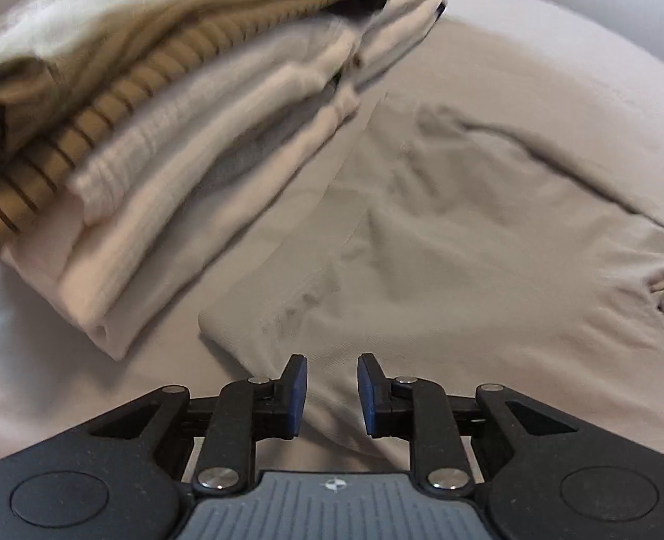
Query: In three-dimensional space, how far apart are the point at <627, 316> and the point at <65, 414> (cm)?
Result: ~38.8 centimetres
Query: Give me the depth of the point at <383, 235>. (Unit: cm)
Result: ~26.6 centimetres
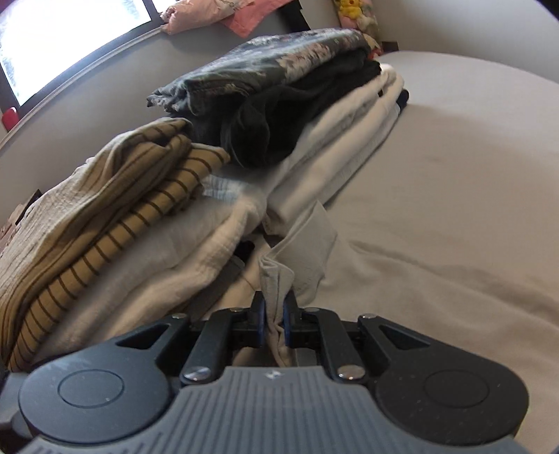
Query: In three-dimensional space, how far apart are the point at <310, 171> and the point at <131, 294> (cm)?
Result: ~19.5 centimetres
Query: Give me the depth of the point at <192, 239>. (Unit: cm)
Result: ~18.6 centimetres
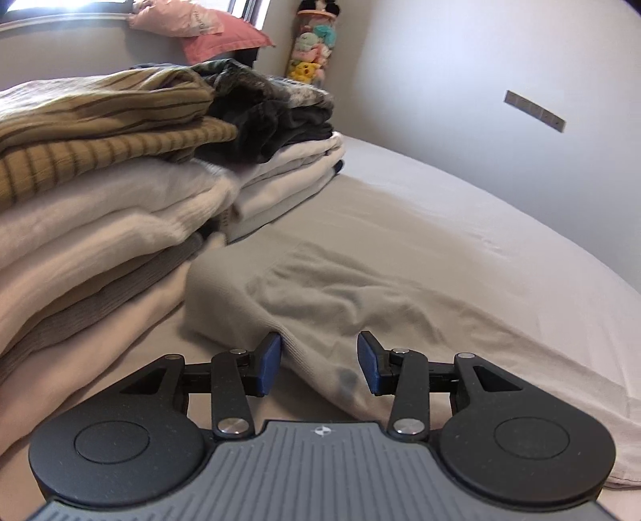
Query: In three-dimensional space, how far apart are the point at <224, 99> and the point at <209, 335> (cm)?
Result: ~20.0 centimetres
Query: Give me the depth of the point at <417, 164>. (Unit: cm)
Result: ~96.9 centimetres
